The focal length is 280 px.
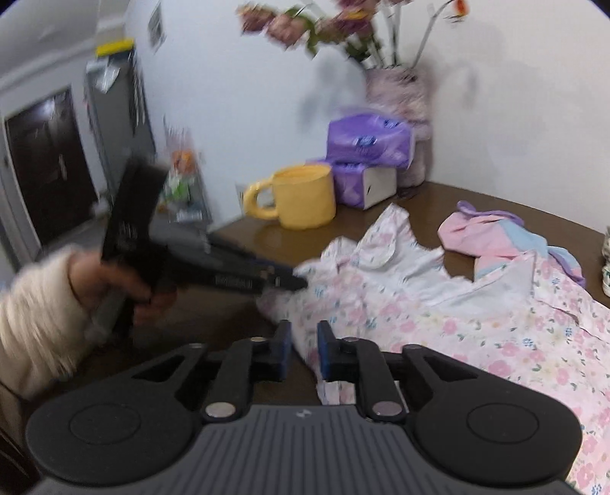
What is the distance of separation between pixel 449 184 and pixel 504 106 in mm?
219

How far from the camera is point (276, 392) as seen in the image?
20.0 centimetres

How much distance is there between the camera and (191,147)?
156.8cm

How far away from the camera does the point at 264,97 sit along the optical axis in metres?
0.885

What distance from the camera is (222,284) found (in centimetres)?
20.5

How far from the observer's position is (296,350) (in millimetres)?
233

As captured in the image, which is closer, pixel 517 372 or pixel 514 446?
pixel 514 446

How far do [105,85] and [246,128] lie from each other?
2.040m

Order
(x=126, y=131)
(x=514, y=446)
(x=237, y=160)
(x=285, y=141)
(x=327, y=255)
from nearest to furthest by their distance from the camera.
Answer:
(x=514, y=446), (x=327, y=255), (x=285, y=141), (x=237, y=160), (x=126, y=131)

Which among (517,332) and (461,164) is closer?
(517,332)

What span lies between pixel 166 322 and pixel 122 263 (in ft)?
0.366

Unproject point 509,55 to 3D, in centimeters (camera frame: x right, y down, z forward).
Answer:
(37.2, -36.8, 31.2)

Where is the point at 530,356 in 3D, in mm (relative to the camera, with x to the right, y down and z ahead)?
(185, 81, 169)

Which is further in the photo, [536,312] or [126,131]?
[126,131]

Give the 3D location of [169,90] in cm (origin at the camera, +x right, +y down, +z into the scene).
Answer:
(-91.7, -113.8, 152.7)

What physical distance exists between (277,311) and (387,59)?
0.485m

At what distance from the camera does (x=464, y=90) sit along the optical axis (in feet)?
1.389

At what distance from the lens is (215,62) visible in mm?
1004

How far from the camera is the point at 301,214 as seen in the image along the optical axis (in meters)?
0.422

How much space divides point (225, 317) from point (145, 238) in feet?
0.418

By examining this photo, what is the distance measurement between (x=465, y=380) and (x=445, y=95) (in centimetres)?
59.4

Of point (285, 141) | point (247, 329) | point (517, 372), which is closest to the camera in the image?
point (517, 372)

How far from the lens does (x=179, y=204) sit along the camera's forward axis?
67.70 inches
